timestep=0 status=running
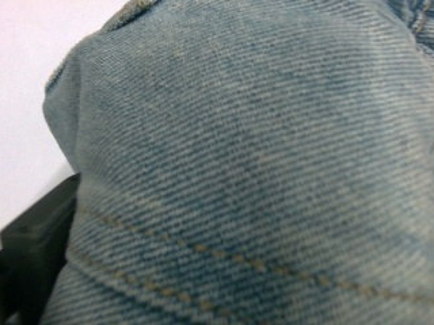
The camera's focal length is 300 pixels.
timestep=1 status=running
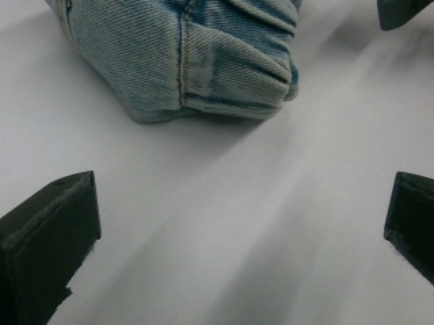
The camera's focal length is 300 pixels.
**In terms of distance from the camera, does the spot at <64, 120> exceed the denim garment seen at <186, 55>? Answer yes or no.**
yes

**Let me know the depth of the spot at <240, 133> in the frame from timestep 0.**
about 0.061 m

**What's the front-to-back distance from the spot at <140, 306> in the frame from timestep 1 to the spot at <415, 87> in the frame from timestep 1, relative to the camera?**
about 0.123 m

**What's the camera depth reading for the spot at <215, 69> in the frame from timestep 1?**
about 0.119 m

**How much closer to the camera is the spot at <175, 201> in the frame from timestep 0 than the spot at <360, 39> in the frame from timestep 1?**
0.199 m

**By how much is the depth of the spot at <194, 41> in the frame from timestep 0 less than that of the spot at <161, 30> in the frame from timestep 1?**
0.041 m

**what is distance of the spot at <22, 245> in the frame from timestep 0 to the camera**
about 0.068 m

